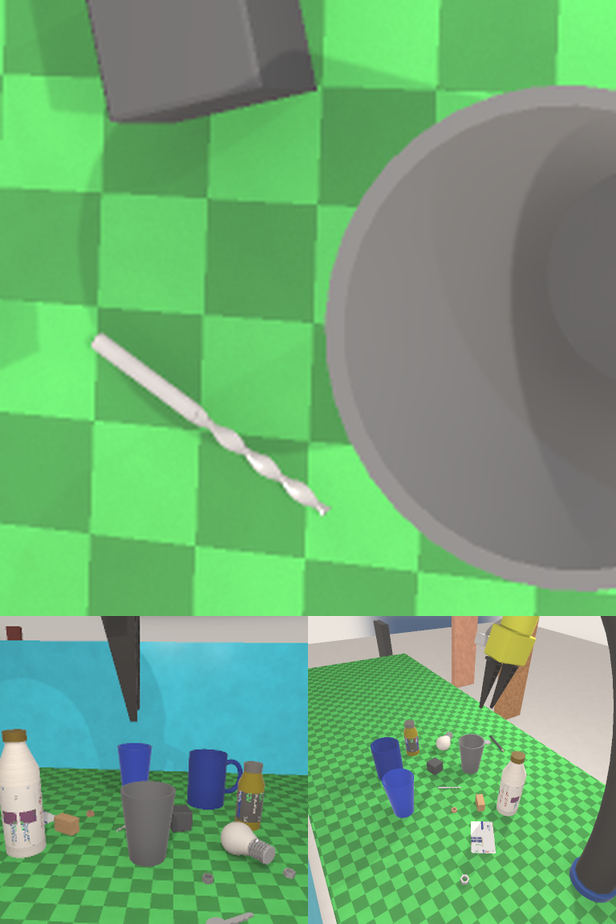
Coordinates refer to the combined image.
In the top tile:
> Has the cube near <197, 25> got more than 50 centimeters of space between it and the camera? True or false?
False.
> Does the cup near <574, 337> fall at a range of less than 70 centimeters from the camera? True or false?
True.
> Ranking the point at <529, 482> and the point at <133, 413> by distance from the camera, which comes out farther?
point at <133, 413>
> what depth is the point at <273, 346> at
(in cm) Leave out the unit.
36.0
